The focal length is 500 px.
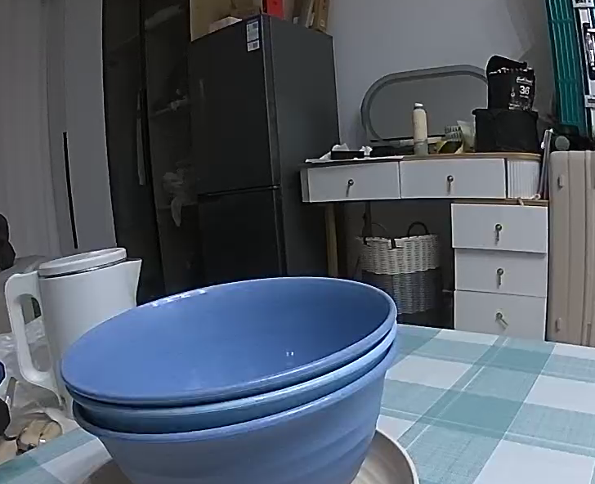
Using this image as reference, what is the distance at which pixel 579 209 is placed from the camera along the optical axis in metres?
1.671

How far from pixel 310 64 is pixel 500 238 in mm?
1432

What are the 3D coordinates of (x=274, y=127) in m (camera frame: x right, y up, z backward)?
(-0.117, 0.573, -2.444)

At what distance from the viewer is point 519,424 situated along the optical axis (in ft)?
1.320

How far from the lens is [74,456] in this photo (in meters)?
0.403

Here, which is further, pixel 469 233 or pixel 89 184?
pixel 89 184

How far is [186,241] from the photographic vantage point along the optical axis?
307.7cm

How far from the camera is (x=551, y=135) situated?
1.772 meters

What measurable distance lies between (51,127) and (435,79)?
2927 millimetres

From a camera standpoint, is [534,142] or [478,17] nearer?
[534,142]

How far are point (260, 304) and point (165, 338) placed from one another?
0.073 meters

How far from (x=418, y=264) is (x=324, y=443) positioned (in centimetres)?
204.8

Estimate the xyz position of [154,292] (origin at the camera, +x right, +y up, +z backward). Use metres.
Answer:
(-0.987, -0.320, -3.370)

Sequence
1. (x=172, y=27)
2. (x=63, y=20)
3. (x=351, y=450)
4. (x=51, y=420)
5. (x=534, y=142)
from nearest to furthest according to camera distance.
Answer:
(x=351, y=450) → (x=51, y=420) → (x=534, y=142) → (x=172, y=27) → (x=63, y=20)

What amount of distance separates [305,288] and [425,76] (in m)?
2.416

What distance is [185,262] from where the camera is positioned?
3115 millimetres

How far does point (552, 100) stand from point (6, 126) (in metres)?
3.637

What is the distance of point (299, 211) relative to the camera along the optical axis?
8.433 feet

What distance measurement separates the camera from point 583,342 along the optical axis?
1709 mm

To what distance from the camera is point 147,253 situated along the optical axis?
3342mm

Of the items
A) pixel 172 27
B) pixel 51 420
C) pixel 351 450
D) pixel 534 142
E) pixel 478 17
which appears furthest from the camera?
pixel 172 27

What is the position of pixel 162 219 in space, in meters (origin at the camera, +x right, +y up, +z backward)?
(-0.873, 0.169, -3.190)

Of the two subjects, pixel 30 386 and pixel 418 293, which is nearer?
pixel 30 386
